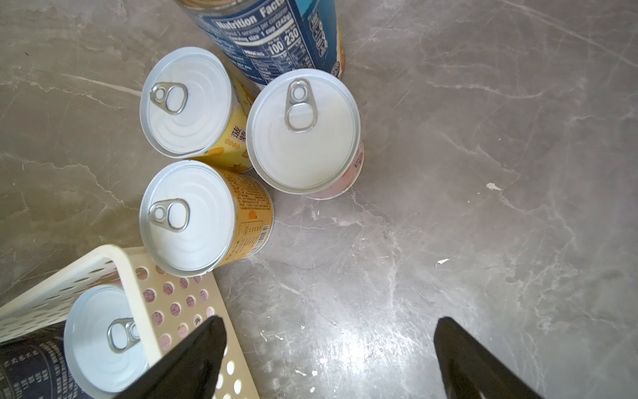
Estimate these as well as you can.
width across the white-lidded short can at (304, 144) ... 7.6 cm
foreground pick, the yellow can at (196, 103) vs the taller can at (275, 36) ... The taller can
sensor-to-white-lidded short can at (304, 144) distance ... 14.6 cm
